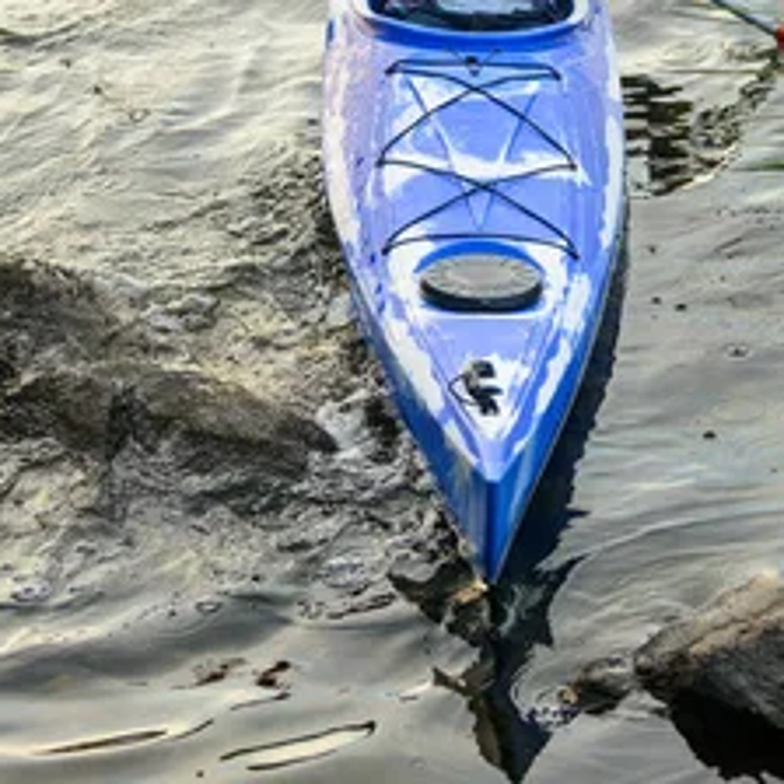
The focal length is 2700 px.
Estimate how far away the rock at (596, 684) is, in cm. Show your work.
Edges: (560, 701), (634, 673)
Actual size ≈ 14.0 cm
Size in the image = √((634 − 560)² + (701 − 673)²) = 79 px
Depth = focal length × actual size / size in the image = 2700 × 14.0 / 79 = 478.5 cm
